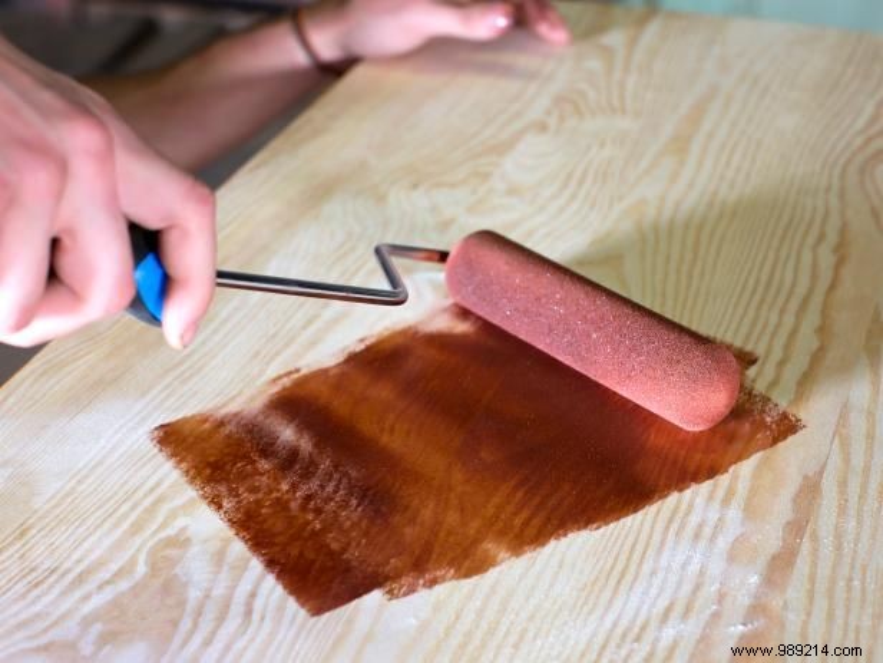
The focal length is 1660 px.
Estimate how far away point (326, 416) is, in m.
0.632
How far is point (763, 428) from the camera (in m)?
0.616
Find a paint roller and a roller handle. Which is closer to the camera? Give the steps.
Paint roller: at (525, 314), depth ≈ 65.4 cm
Roller handle: at (146, 276), depth ≈ 58.3 cm
Depths: 58.3 < 65.4
Closer to the camera: roller handle
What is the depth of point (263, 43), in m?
0.961
